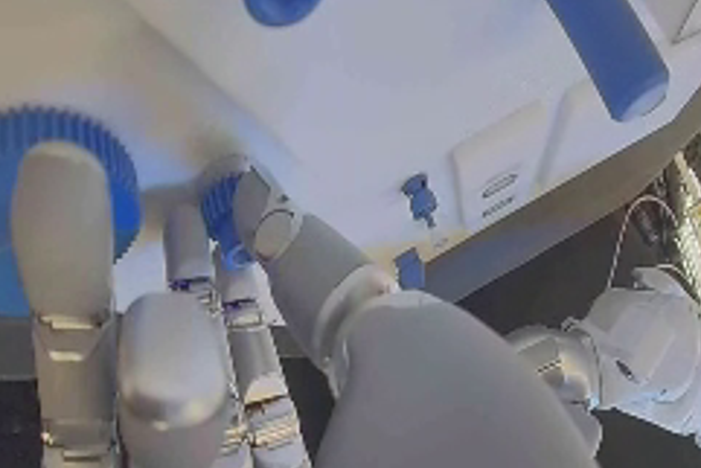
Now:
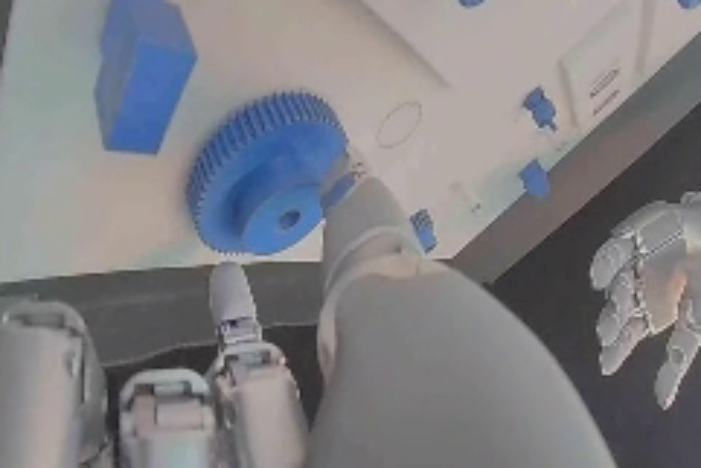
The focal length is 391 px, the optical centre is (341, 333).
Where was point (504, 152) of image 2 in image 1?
[376, 236]
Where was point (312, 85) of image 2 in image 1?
[86, 107]
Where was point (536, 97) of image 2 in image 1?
[417, 184]
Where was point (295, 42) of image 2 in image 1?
[50, 42]
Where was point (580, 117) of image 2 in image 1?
[467, 216]
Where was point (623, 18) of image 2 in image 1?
[533, 120]
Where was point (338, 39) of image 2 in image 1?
[119, 49]
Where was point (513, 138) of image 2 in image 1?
[386, 222]
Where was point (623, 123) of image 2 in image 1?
[515, 230]
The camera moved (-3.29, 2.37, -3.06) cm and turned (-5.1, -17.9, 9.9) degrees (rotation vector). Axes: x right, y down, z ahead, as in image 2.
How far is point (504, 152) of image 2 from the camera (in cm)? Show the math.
Same point in image 1: (376, 236)
Lens distortion: too large to triangulate
Estimated depth: about 24.6 cm
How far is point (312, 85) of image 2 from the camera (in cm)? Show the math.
Same point in image 1: (86, 107)
Lens distortion: too large to triangulate
Estimated depth: about 11.7 cm
